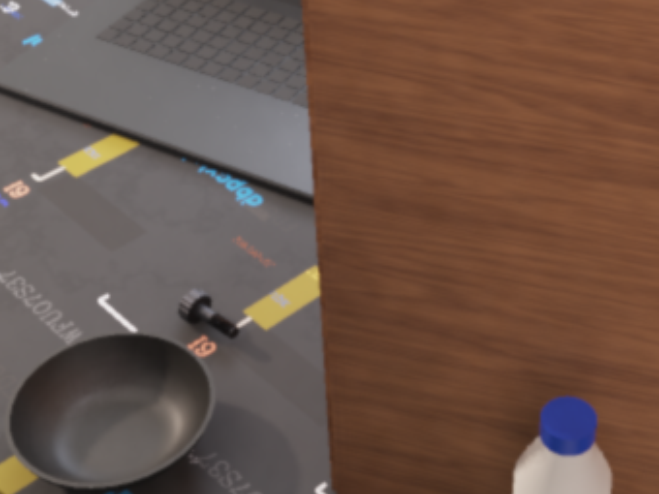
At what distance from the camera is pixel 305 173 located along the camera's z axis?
1.116 m

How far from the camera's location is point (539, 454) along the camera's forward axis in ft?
2.423

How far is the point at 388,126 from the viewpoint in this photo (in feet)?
2.230

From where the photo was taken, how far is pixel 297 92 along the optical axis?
3.929 feet

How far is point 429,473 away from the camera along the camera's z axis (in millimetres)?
848

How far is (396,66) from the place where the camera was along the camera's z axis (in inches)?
25.73

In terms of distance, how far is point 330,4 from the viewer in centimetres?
64.3

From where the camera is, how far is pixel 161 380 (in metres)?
0.958
